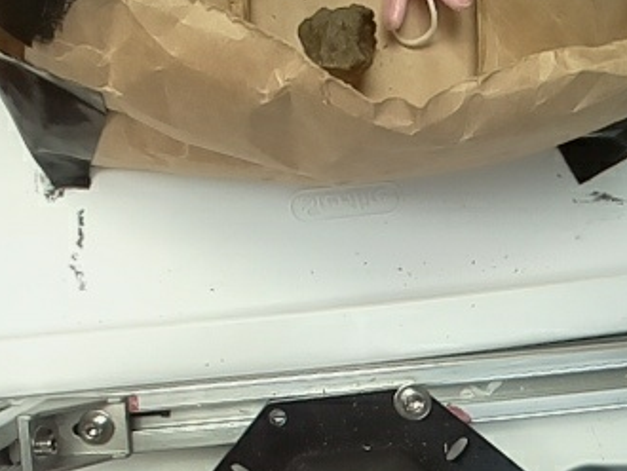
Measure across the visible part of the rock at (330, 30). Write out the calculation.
Physical size ≈ 3.3 cm
Opposite edges: (307, 18), (374, 54)
Size in the image = √((374 - 307)² + (54 - 18)²) = 76 px
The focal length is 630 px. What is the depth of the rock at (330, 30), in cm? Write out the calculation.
Distance from the camera = focal length · physical size / size in the image = 630 · 3.3 / 76 = 27.4 cm
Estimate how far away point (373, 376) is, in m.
0.28
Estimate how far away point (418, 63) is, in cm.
27.6
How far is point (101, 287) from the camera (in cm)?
28.5
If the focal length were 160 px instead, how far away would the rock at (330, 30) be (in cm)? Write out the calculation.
Distance from the camera = focal length · physical size / size in the image = 160 · 3.3 / 76 = 6.9 cm
